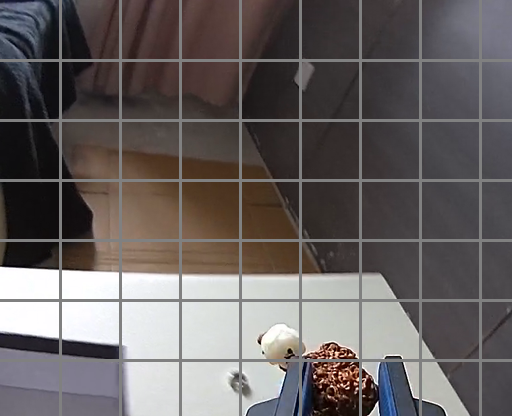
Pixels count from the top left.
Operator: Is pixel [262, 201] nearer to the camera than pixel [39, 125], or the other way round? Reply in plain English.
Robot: It's pixel [39, 125].
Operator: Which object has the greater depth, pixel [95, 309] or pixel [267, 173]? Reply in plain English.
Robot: It's pixel [267, 173].
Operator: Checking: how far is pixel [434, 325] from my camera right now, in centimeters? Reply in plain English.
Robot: Close to 74.1 centimeters.
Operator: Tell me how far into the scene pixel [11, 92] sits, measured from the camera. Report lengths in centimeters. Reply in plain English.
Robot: 54.2 centimeters or so.
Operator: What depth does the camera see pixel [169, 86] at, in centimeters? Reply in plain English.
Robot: 156.4 centimeters or so.
